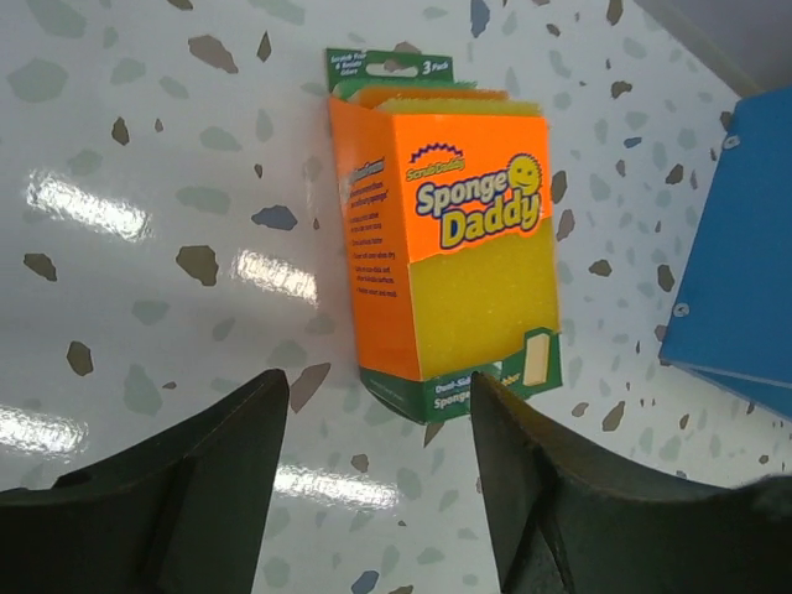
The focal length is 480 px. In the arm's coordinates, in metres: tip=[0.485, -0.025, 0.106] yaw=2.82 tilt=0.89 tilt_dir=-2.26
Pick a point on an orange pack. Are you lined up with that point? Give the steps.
Orange pack: pixel (447, 204)
Where the gripper would land, going straight down: (309, 347)
Gap right in the image ~ 0.034 m
Gap up in the image ~ 0.058 m
Image right, in the arm's axes = (cos(yaw), sin(yaw)) = (cos(2.82), sin(2.82)) = (-0.949, 0.316)
Image up, in the arm's axes = (-sin(yaw), cos(yaw)) = (-0.316, -0.949)
Move = gap right * image right + gap up * image up = 0.034 * (-0.949, 0.316) + 0.058 * (-0.316, -0.949) = (-0.051, -0.044) m
New position = tip + move = (0.485, -0.025) + (-0.051, -0.044) = (0.434, -0.069) m
Distance to move = sqrt((-0.051)**2 + (-0.044)**2) = 0.067 m
Lined up (within 0.02 m)? 0.067 >= 0.02, so no
